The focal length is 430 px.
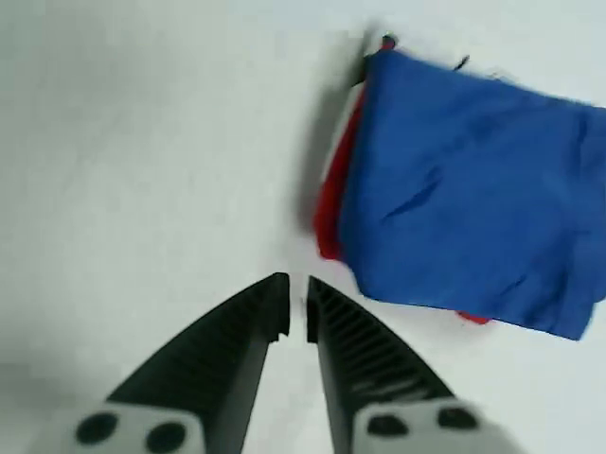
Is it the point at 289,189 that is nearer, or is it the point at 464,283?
the point at 464,283

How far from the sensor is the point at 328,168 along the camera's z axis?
291 mm

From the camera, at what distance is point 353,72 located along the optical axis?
0.29 metres

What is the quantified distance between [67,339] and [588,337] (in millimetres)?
367

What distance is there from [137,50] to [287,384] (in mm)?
240

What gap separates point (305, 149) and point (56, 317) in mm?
192

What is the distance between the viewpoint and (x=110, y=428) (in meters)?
0.07

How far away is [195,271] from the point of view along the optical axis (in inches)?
11.05

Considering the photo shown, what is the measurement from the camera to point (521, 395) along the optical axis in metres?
0.32

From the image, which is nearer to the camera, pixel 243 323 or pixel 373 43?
pixel 243 323

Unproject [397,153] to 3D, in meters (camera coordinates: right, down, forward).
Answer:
(0.048, -0.042, 0.243)

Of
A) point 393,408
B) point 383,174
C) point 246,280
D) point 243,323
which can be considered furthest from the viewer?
point 246,280

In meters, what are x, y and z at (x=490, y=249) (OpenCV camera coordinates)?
(0.103, 0.013, 0.249)

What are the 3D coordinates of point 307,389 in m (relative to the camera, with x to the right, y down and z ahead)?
(-0.003, 0.111, 0.294)

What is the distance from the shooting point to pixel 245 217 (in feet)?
0.93

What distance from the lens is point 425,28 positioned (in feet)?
0.99

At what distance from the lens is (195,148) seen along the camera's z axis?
279 mm

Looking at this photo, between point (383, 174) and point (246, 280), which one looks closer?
point (383, 174)

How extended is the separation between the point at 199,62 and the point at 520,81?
22.7 centimetres

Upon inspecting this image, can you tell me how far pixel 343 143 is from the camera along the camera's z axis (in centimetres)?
26.5

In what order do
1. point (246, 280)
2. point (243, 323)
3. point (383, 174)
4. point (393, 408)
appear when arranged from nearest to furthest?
point (393, 408), point (243, 323), point (383, 174), point (246, 280)

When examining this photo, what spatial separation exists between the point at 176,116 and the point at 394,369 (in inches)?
9.29

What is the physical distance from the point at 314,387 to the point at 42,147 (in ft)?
0.77
